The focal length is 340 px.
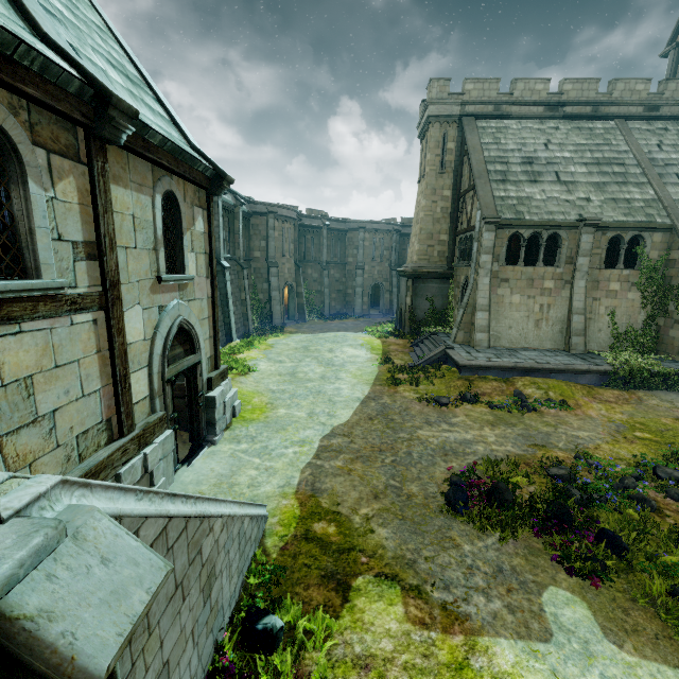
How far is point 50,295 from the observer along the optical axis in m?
4.81

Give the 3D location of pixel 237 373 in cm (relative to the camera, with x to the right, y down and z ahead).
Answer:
(-465, 157, 1543)

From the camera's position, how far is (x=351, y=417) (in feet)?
39.5

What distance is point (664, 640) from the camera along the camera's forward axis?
502 centimetres

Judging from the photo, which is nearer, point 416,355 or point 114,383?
point 114,383

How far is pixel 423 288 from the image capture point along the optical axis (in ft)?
77.5

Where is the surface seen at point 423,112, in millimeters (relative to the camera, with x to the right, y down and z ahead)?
(5660, -15199, 22781)

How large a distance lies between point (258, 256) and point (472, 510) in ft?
84.1

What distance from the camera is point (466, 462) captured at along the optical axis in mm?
9445

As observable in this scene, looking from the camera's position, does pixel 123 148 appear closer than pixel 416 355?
Yes

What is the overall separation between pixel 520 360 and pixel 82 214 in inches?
658

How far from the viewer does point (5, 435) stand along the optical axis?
4.30m

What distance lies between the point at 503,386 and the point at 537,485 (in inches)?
267

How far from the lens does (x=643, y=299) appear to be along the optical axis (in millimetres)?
17844

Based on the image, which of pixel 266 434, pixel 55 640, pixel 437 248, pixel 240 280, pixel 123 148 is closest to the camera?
pixel 55 640

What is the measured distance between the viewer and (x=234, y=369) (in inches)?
595

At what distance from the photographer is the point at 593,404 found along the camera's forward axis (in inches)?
534

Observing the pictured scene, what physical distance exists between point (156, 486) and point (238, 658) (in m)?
3.67

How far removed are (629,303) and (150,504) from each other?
75.2ft

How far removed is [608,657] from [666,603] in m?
1.51

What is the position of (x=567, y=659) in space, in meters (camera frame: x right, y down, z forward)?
(3.14, 4.42, 4.69)

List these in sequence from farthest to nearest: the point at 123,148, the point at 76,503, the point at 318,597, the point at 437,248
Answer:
1. the point at 437,248
2. the point at 123,148
3. the point at 318,597
4. the point at 76,503

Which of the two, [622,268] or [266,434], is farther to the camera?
[622,268]
